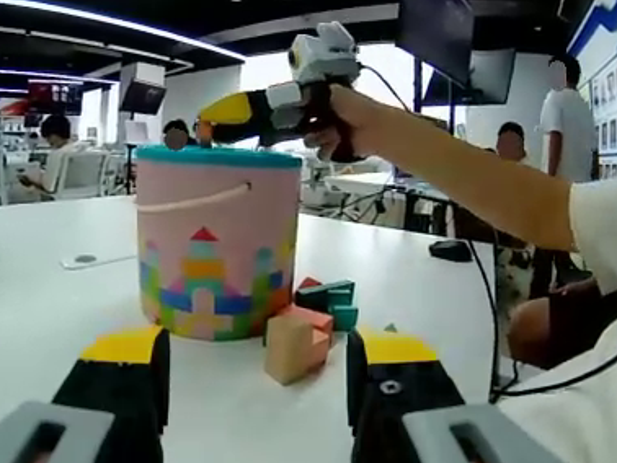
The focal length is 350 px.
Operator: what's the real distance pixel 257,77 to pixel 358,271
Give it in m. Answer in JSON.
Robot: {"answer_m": 5.52}
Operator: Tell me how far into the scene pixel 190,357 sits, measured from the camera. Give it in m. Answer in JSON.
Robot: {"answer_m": 0.32}
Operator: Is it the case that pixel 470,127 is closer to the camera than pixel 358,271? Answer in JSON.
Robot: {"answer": false}
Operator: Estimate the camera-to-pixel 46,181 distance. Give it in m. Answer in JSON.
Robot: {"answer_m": 1.99}
